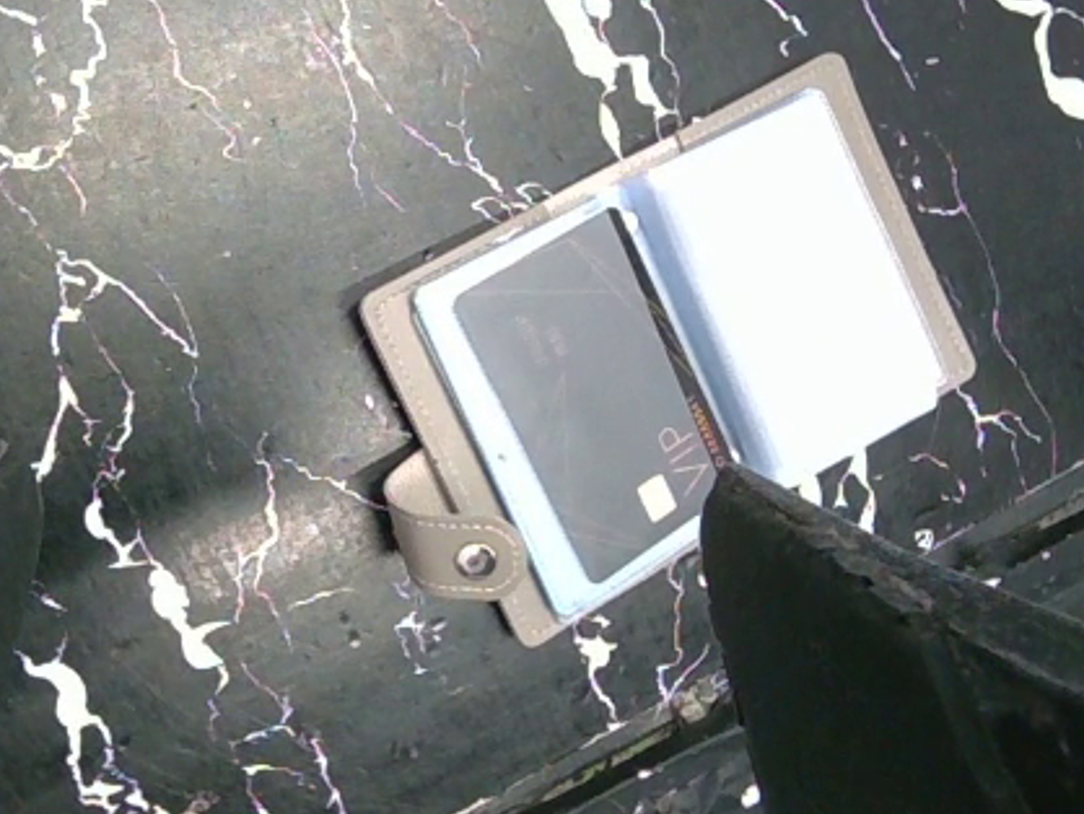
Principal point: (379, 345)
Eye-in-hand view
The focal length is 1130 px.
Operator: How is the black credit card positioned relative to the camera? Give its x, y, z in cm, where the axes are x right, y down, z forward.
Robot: 4.8, -0.7, 29.0
